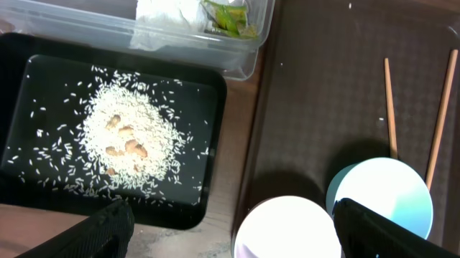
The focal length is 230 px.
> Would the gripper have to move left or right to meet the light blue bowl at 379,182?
Right.
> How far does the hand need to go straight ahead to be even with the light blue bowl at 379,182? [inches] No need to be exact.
7 inches.
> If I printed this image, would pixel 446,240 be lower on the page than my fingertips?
Yes.
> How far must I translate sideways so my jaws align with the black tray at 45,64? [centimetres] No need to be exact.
24 centimetres left.
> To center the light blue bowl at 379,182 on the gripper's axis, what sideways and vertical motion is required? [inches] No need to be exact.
8 inches right; 5 inches down.
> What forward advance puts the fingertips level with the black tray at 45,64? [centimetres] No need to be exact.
24 centimetres.
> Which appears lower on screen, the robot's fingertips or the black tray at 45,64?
The robot's fingertips.
